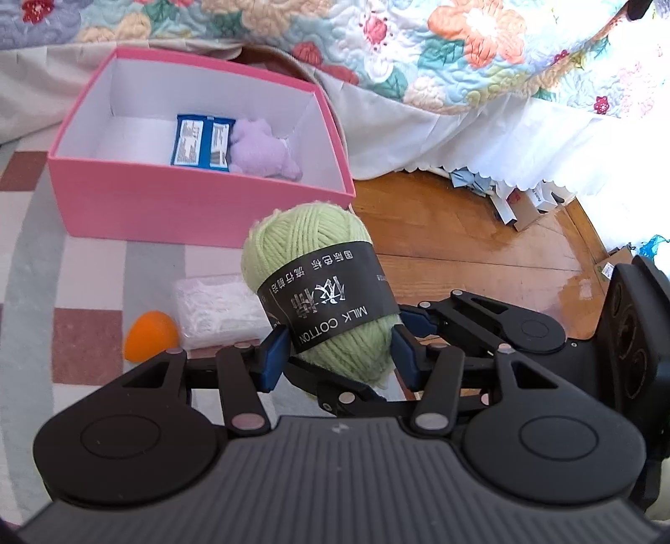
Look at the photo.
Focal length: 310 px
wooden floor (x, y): 460,234
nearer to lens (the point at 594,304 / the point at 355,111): The point at 355,111
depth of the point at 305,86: 14.6 inches
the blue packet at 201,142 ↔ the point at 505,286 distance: 24.8 inches
